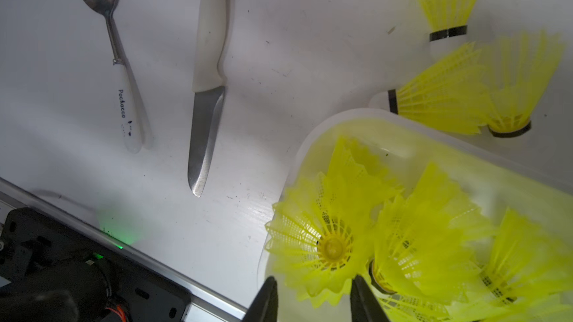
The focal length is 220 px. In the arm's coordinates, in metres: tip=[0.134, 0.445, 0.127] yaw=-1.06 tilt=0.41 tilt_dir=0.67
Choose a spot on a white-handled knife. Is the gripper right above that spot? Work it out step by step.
White-handled knife: pixel (207, 103)
Where the gripper would land: (318, 212)
Offset right in the picture ~ -0.105 m
Offset up in the picture ~ 0.095 m
Picture right, in the arm's axes = (cos(yaw), sin(yaw)) = (cos(-1.06), sin(-1.06)) = (0.489, -0.872)
Picture up, in the arm's axes = (-sin(yaw), cos(yaw)) = (0.872, 0.489)
Move = offset right * picture right + offset up * picture up = -0.105 * (0.489, -0.872) + 0.095 * (0.872, 0.489) = (0.031, 0.138) m
New position = tip + move = (0.134, 0.445) + (0.031, 0.138) = (0.165, 0.583) m
Distance to move = sqrt(0.031**2 + 0.138**2) = 0.141 m
Lined up (within 0.02 m)? 0.141 >= 0.02, so no
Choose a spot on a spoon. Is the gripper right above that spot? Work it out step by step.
Spoon: pixel (121, 79)
Where the gripper would land: (318, 212)
Offset right in the picture ~ -0.183 m
Offset up in the picture ~ 0.114 m
Picture right, in the arm's axes = (cos(yaw), sin(yaw)) = (cos(-1.06), sin(-1.06)) = (0.489, -0.872)
Picture up, in the arm's axes = (-sin(yaw), cos(yaw)) = (0.872, 0.489)
Move = offset right * picture right + offset up * picture up = -0.183 * (0.489, -0.872) + 0.114 * (0.872, 0.489) = (0.010, 0.215) m
New position = tip + move = (0.134, 0.445) + (0.010, 0.215) = (0.144, 0.660) m
Distance to move = sqrt(0.010**2 + 0.215**2) = 0.215 m
Lined up (within 0.02 m)? 0.215 >= 0.02, so no
